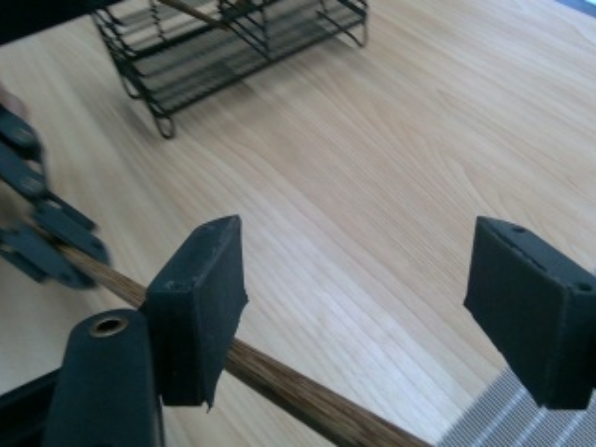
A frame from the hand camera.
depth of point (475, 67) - 0.353m
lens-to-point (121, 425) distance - 0.051m
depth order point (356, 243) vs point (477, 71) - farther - point (477, 71)
